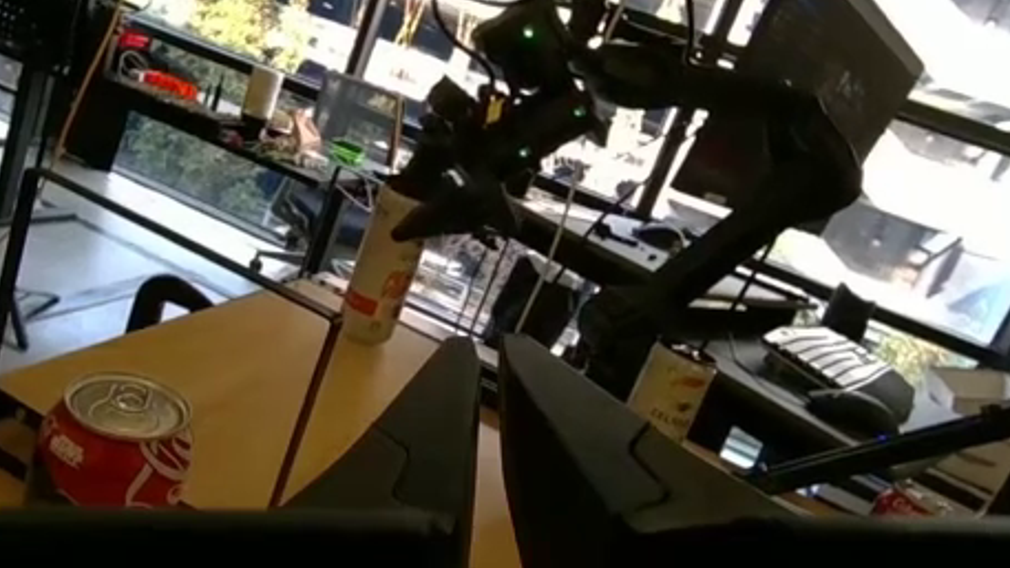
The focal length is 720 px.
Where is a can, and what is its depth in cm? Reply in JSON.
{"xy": [111, 460], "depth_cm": 29.1}
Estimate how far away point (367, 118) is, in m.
3.33
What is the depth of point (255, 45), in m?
3.63
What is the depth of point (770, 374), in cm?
103.4
